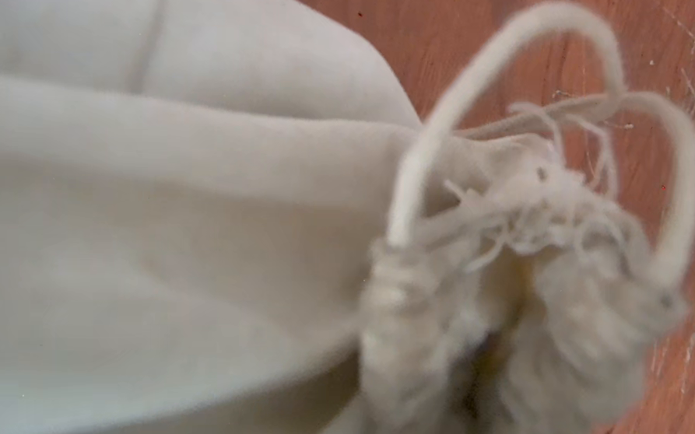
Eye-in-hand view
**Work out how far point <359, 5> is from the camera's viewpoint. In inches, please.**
6.2

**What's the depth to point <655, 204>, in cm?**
14.9

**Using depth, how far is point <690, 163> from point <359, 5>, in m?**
0.114

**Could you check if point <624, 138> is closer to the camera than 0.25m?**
Yes

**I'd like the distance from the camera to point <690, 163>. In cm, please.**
14.5

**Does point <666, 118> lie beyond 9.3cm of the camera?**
Yes

